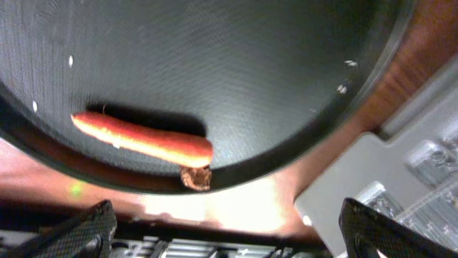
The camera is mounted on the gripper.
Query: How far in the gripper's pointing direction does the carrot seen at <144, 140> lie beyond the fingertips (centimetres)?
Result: 12.5
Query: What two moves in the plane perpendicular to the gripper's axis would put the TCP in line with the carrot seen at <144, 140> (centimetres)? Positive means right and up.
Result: -8.1, -3.5
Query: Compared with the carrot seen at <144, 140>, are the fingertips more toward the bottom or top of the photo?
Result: bottom
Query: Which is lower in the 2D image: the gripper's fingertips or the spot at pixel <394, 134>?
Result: the gripper's fingertips
